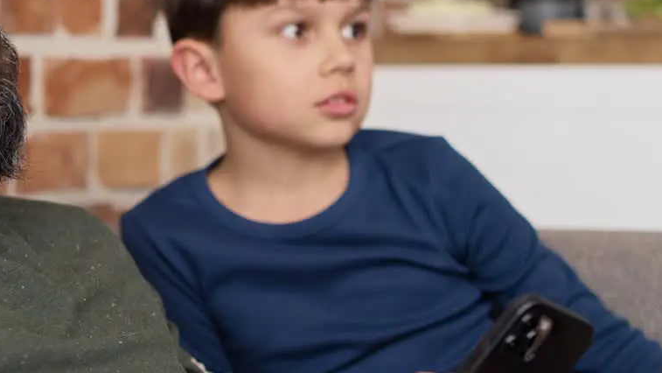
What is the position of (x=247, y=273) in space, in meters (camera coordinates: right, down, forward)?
(-0.10, 0.10, 1.55)

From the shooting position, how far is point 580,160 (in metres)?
2.31

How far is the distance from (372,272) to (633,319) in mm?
348

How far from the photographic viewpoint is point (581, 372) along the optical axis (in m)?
1.59

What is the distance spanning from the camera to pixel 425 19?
2.46m

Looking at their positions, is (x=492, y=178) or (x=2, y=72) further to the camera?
(x=492, y=178)

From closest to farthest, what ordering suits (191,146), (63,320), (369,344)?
(63,320) → (369,344) → (191,146)

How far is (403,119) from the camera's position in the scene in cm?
243

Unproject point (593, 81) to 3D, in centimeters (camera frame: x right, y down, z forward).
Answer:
(45, -18, 231)

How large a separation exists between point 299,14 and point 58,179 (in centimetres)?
46

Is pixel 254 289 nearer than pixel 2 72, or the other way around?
pixel 2 72

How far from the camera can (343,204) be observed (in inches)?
62.5

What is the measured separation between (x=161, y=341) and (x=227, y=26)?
0.56 meters

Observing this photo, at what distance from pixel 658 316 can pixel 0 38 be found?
912 millimetres

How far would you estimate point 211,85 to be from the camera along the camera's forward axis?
5.48 ft

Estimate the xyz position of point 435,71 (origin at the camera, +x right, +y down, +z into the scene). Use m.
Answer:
(0.19, -0.21, 2.41)

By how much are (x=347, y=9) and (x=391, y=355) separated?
417 mm

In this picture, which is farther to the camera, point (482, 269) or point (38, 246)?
point (482, 269)

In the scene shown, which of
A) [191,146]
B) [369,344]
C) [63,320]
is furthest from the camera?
[191,146]

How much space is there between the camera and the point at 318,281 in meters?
1.56

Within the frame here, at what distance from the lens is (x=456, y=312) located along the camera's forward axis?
1.57 m

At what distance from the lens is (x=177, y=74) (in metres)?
1.69

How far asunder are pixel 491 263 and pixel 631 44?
84cm
